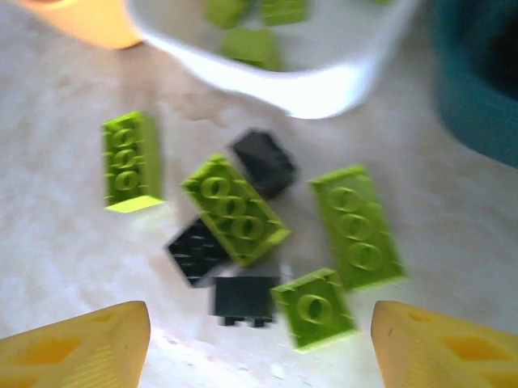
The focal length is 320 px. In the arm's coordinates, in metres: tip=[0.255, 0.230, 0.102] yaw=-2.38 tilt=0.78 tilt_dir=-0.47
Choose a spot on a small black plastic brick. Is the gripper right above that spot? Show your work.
Small black plastic brick: at (272, 171)
Spot straight below the gripper: (304, 304)
Offset right in the image: about -0.012 m
Offset up in the image: about 0.067 m
Image right, in the arm's axes = (cos(yaw), sin(yaw)) = (cos(-2.38), sin(-2.38)) = (-0.724, -0.690)
Image up, in the arm's axes = (-sin(yaw), cos(yaw)) = (0.690, -0.724)
Move = offset right * image right + offset up * image up = -0.012 * (-0.724, -0.690) + 0.067 * (0.690, -0.724) = (0.055, -0.040) m
Goal = tip + move = (0.255, 0.230) + (0.055, -0.040) = (0.310, 0.190) m
Distance to move = sqrt(0.055^2 + (-0.040)^2) = 0.068 m
Lined up (within 0.02 m)? 0.068 >= 0.02, so no
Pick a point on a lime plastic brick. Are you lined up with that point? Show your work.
Lime plastic brick: at (362, 246)
Spot straight below the gripper: (304, 304)
Offset right in the image: about 0.030 m
Offset up in the image: about 0.028 m
Image right, in the arm's axes = (cos(yaw), sin(yaw)) = (cos(-2.38), sin(-2.38)) = (-0.724, -0.690)
Image up, in the arm's axes = (-sin(yaw), cos(yaw)) = (0.690, -0.724)
Move = offset right * image right + offset up * image up = 0.030 * (-0.724, -0.690) + 0.028 * (0.690, -0.724) = (-0.002, -0.041) m
Goal = tip + move = (0.255, 0.230) + (-0.002, -0.041) = (0.253, 0.189) m
Distance to move = sqrt((-0.002)^2 + (-0.041)^2) = 0.041 m
Lined up (within 0.02 m)? 0.041 >= 0.02, so no
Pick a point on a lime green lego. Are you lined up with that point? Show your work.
Lime green lego: at (132, 158)
Spot straight below the gripper: (304, 304)
Offset right in the image: about -0.111 m
Offset up in the image: about 0.092 m
Image right, in the arm's axes = (cos(yaw), sin(yaw)) = (cos(-2.38), sin(-2.38)) = (-0.724, -0.690)
Image up, in the arm's axes = (-sin(yaw), cos(yaw)) = (0.690, -0.724)
Move = offset right * image right + offset up * image up = -0.111 * (-0.724, -0.690) + 0.092 * (0.690, -0.724) = (0.144, 0.010) m
Goal = tip + move = (0.255, 0.230) + (0.144, 0.010) = (0.399, 0.240) m
Distance to move = sqrt(0.144^2 + 0.010^2) = 0.144 m
Lined up (within 0.02 m)? 0.144 >= 0.02, so no
